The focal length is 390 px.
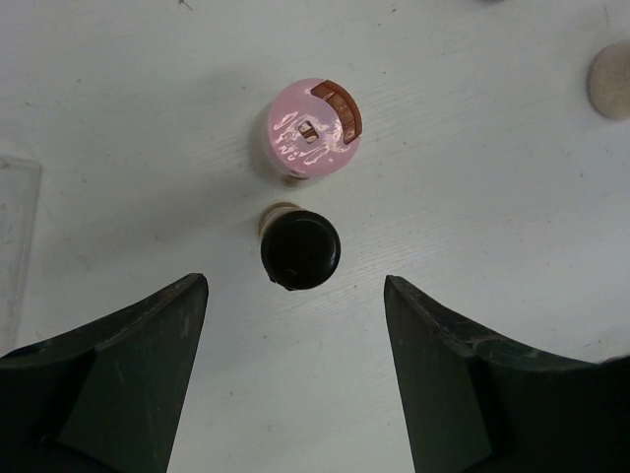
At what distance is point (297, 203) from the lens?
11.71 inches

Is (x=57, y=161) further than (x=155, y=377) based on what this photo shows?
Yes

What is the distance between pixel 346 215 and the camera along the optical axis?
304 mm

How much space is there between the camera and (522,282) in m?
0.34

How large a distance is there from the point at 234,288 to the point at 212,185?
80 mm

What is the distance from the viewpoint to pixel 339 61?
286mm

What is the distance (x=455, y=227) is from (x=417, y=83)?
11.9 centimetres

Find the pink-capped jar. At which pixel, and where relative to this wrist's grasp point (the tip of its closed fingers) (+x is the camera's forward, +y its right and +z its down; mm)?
(306,130), offset (36, 5, -69)

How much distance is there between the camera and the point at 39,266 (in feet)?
0.91

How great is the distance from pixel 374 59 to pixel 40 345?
0.28 metres

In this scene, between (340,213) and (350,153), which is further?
(340,213)

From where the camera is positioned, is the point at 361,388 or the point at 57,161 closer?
the point at 57,161

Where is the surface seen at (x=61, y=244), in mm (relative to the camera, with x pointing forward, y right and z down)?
(276, -177, 3)

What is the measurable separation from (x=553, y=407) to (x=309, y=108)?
16.2 cm

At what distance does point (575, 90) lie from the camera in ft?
1.04

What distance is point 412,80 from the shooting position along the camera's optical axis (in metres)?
0.30

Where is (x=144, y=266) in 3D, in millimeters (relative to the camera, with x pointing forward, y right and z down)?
(287, -122, 20)

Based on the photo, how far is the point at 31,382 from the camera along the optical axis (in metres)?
0.06
